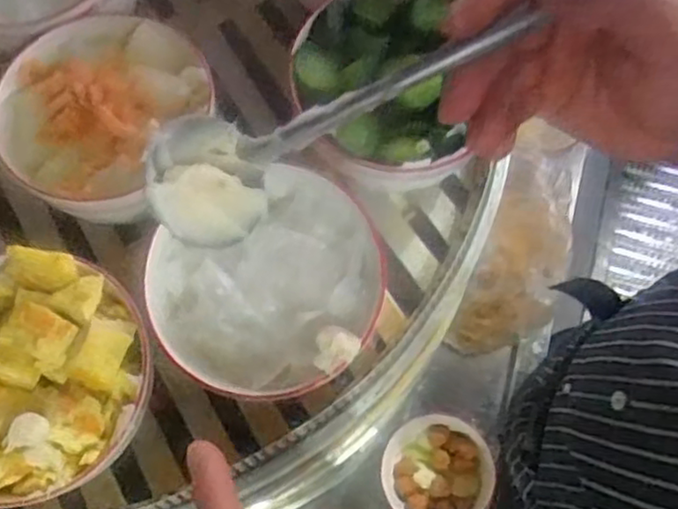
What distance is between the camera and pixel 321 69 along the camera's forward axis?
0.412 m

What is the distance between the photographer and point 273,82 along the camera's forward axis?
0.498m

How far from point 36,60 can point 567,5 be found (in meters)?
0.317

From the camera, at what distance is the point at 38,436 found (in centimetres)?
33.7

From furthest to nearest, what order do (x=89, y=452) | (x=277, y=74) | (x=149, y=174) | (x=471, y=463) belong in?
(x=471, y=463)
(x=277, y=74)
(x=89, y=452)
(x=149, y=174)

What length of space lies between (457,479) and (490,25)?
0.664 m

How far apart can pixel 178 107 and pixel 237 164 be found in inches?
5.75

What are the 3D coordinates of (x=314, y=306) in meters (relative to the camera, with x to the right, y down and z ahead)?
(-0.013, 0.028, 0.384)

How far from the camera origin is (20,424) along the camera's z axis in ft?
1.104

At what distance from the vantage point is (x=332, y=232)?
1.350 ft

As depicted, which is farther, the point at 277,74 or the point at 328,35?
the point at 277,74

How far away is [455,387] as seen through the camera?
911 mm

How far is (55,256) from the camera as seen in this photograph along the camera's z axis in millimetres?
367

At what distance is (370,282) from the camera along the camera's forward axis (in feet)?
1.274

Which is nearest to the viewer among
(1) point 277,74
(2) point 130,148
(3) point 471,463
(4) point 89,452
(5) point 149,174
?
(5) point 149,174

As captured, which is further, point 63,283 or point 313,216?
point 313,216

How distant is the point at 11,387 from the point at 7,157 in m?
0.141

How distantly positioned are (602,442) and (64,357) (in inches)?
15.78

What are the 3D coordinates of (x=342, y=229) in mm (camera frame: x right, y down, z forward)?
(2, -15, 410)

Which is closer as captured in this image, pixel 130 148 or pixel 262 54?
pixel 130 148

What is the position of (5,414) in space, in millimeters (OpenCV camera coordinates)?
(-167, 80, 349)

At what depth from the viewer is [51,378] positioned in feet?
1.178

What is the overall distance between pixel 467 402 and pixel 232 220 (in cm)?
70.9
